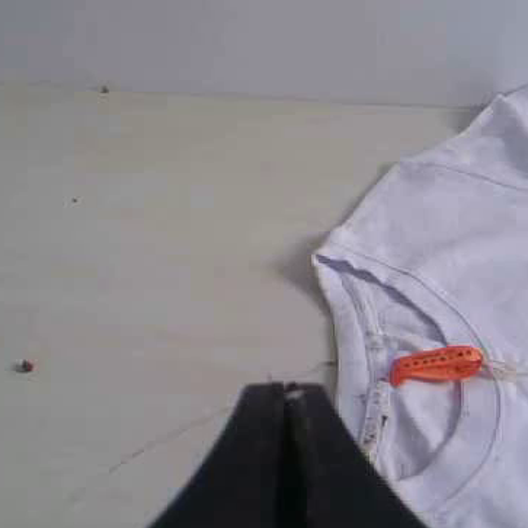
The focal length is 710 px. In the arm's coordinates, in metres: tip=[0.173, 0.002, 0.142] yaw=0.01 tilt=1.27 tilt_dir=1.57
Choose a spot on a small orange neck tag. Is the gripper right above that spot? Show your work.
Small orange neck tag: at (437, 362)
Spot straight below the gripper: below the picture
Gap right in the picture ≈ 0.082 m
Gap up in the picture ≈ 0.180 m
Picture right, in the arm's axes = (cos(yaw), sin(yaw)) = (cos(0.01), sin(0.01)) = (1.000, 0.010)
Picture up, in the arm's axes = (-sin(yaw), cos(yaw)) = (-0.010, 1.000)
Move = gap right × picture right + gap up × picture up = 0.082 × (1.000, 0.010) + 0.180 × (-0.010, 1.000) = (0.080, 0.181) m
New position = tip + move = (0.173, 0.002) + (0.080, 0.181) = (0.253, 0.183) m
Length of the move = √(0.080² + 0.181²) = 0.198 m
Lined up (within 0.02 m)? 0.198 ≥ 0.02, so no
